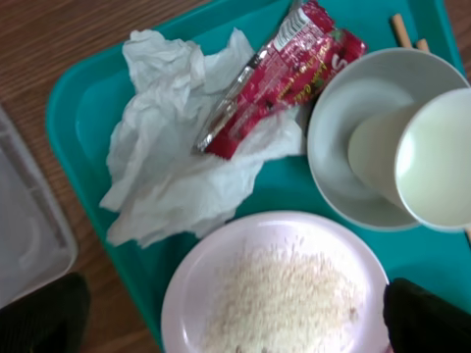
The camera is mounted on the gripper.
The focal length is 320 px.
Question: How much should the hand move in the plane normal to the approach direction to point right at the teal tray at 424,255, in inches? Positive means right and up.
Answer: (+6.3, -4.3)

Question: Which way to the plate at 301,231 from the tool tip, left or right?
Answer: right

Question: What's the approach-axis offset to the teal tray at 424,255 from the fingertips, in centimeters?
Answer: 14.6

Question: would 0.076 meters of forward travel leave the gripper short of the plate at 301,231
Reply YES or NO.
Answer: YES

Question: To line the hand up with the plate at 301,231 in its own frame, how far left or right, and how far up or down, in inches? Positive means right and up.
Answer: (+2.0, -3.0)

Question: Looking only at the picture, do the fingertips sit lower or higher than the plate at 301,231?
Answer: lower

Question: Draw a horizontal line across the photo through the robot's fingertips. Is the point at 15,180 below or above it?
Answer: above

